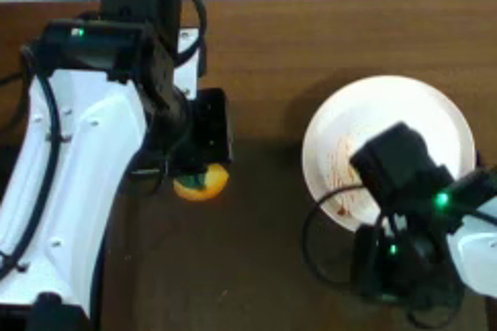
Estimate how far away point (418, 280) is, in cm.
80.2
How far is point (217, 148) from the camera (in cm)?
79.0
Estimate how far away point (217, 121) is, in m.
0.793
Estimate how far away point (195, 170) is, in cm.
81.0
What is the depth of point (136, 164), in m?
0.793
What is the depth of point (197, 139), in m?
0.792
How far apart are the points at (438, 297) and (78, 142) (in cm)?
38.5
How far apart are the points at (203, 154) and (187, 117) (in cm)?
4.1
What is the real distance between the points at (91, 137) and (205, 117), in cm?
23.3
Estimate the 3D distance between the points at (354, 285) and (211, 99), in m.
0.203
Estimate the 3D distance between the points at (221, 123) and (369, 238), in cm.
16.5
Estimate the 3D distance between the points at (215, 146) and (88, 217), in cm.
24.8
